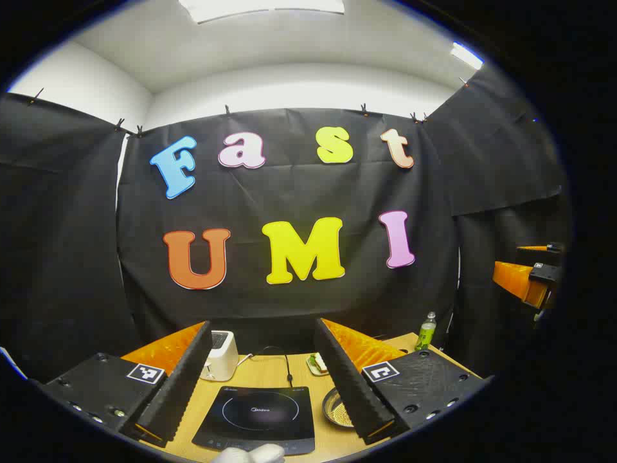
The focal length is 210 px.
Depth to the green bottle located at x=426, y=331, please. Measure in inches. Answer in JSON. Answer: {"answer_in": 22.9}
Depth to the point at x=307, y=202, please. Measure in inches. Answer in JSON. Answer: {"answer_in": 35.3}
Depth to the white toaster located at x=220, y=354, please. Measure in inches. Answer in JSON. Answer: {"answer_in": 19.3}
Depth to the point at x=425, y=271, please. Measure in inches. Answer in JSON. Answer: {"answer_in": 36.9}
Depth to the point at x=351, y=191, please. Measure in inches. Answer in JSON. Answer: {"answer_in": 37.3}
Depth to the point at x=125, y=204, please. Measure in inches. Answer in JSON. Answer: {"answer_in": 27.9}
